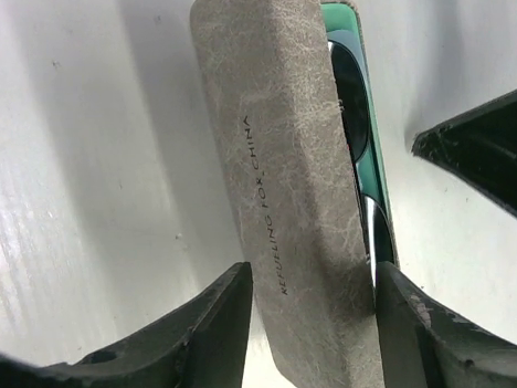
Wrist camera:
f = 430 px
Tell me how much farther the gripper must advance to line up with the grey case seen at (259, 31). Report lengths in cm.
3.9 cm
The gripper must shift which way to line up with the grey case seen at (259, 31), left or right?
left
